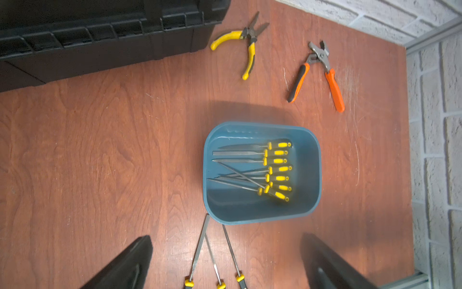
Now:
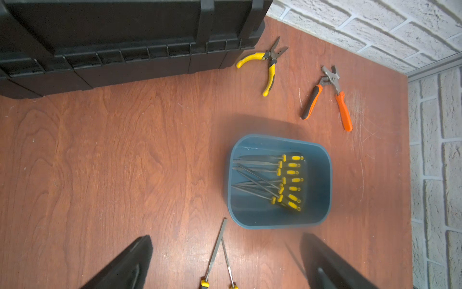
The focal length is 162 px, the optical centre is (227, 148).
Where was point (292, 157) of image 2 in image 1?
[279, 145]
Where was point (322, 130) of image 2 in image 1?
[311, 113]
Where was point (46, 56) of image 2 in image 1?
out of view
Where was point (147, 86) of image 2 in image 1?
[109, 77]
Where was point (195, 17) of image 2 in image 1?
out of view
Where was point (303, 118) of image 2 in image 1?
[289, 100]
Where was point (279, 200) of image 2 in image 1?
[266, 191]
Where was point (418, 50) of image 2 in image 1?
[416, 17]
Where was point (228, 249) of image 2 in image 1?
[213, 245]
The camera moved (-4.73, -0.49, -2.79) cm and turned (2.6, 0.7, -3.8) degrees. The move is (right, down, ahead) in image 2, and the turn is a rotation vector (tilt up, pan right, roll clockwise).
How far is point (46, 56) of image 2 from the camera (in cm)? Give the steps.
Same point in image 1: out of view, so can't triangulate
Estimated depth: about 18.1 cm
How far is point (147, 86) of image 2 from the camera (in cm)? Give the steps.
Same point in image 1: (109, 77)
Lens distortion: small
Without the rotation = (109, 77) rotated by (-2.6, -0.7, 3.8) degrees = (113, 77)
Parallax in x = 113 - 147 = -34 px
Pixels from centre = 113 - 227 = -114 px
Depth = (focal length * move right - pixels from centre * move ahead) / parallax = (162 * (-4.73) - (-114) * (-2.79)) / (-34) = (-766.26 - 318.06) / (-34) = -1084.32 / (-34) = 31.9 cm
